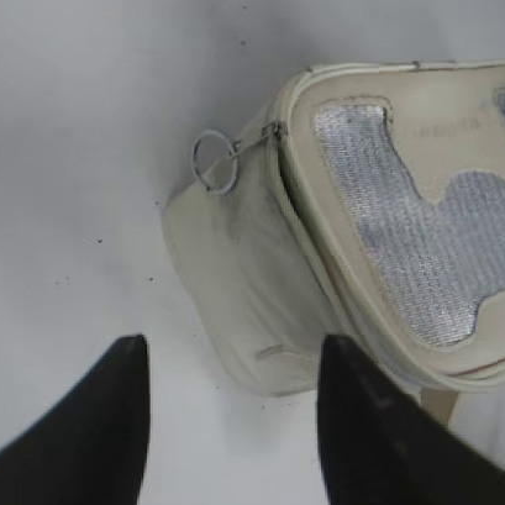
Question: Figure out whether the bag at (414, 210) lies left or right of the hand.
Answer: right

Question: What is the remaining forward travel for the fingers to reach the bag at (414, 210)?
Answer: 14.8 centimetres

